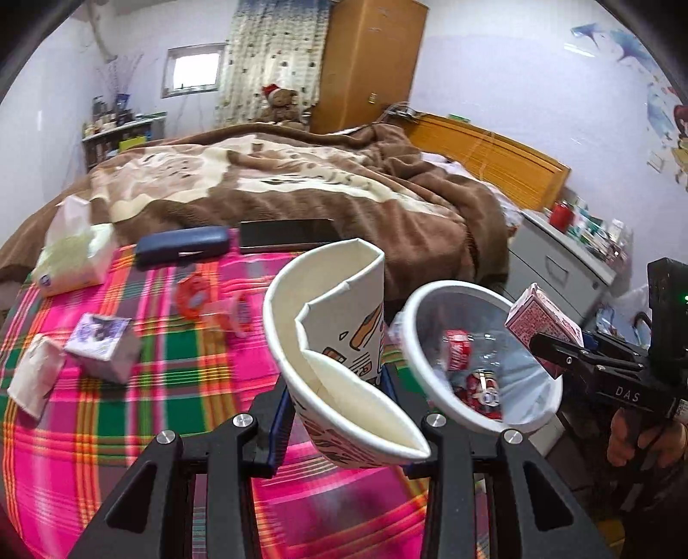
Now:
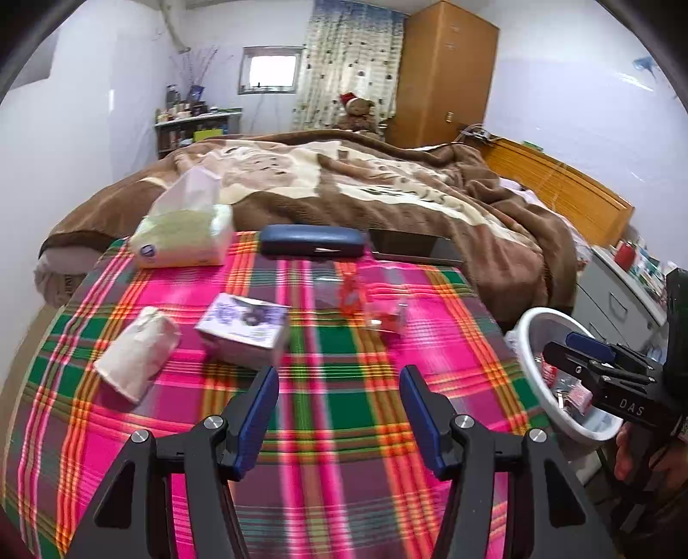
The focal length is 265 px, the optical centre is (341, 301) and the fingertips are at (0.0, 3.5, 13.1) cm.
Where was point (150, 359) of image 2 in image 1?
[40, 380]
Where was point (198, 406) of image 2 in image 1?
[75, 417]
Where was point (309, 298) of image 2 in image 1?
[166, 305]
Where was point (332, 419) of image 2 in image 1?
[168, 424]
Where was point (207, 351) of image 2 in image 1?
[81, 368]
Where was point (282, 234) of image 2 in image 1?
[154, 244]
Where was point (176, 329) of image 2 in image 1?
[60, 350]
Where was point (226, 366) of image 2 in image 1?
[93, 379]
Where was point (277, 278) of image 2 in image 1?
[144, 289]
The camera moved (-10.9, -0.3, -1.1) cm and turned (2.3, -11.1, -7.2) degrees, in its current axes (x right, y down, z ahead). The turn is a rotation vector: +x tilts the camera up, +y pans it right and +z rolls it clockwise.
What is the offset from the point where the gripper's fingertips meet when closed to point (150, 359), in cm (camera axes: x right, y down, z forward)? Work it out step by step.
Same point in image 1: (40, 380)
Lens distortion: too large to triangulate
Estimated depth ≈ 18.1 cm
Right of the camera ≈ -16.4 cm
Down from the camera ≈ 5.0 cm
Offset = (right, down, depth) - fingertips = (-16.4, 5.0, 18.1) - (0.0, 3.5, 13.1) = (-16.4, 1.5, 5.0) cm
Between the fingers? no
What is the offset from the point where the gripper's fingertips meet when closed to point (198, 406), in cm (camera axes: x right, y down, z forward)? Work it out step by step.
Same point in image 1: (75, 417)
Lens distortion: too large to triangulate
Estimated depth ≈ 18.0 cm
Right of the camera ≈ -11.6 cm
Down from the camera ≈ 8.4 cm
Offset = (right, down, depth) - fingertips = (-11.6, 8.4, 18.0) - (0.0, 3.5, 13.1) = (-11.6, 4.9, 4.9) cm
Between the fingers? no
